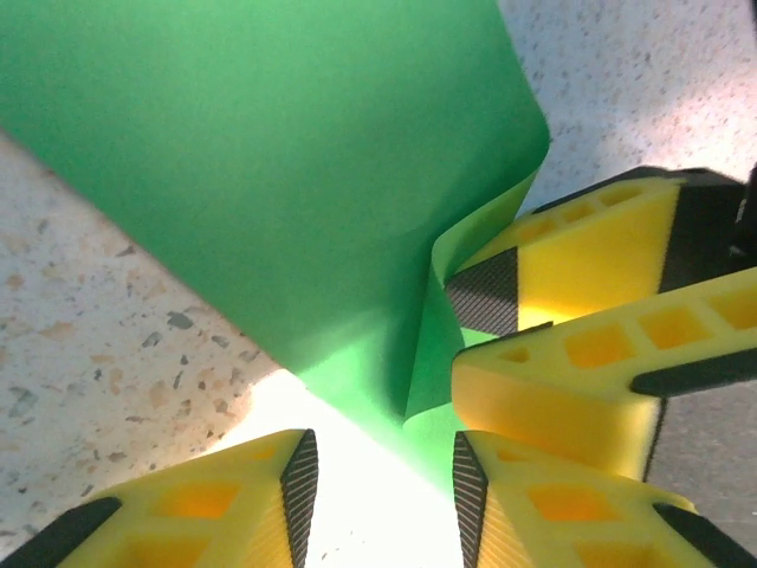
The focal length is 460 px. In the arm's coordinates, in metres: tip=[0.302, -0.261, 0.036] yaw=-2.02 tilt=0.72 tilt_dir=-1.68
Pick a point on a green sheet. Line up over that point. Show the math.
Green sheet: pixel (288, 148)
Going straight down, the gripper lands at: (317, 403)
Offset right in the image: about -0.006 m
Offset up in the image: about 0.060 m
Image right, in the arm's axes = (cos(yaw), sin(yaw)) = (cos(-2.02), sin(-2.02)) = (-0.434, -0.901)
Image up, in the arm's axes = (-sin(yaw), cos(yaw)) = (0.901, -0.434)
Move = offset right * image right + offset up * image up = -0.006 * (-0.434, -0.901) + 0.060 * (0.901, -0.434) = (0.057, -0.021) m
Goal = tip + move = (0.302, -0.261) + (0.057, -0.021) = (0.359, -0.282) m
Length of the move = sqrt(0.057^2 + (-0.021)^2) = 0.061 m
Lined up before the move (within 0.02 m)? 0.061 >= 0.02, so no
